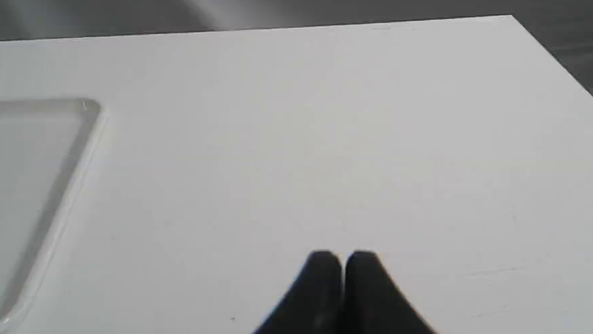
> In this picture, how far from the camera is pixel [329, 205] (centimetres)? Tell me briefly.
The range from the camera to pixel [329, 205] is 41.3 cm.
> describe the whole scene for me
A mostly bare white tabletop fills the view, with part of a pale, raised-rim tray at the left edge. Two dark gripper fingertips poke in from the bottom, right of center. Beyond the table's far edge is a dark grey background.
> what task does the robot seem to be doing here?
Unclear, nothing is being handled
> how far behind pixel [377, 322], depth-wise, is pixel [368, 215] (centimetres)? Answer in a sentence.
Pixel [368, 215] sits deeper in the scene than pixel [377, 322], by 31.8 cm.
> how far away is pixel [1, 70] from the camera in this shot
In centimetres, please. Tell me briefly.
The distance from the camera to pixel [1, 70] is 57.7 cm.
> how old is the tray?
Can't tell the tray's age from this photo.
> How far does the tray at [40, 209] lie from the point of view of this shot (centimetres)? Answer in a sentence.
The picture puts the tray at [40, 209] at a depth of 41.0 cm.
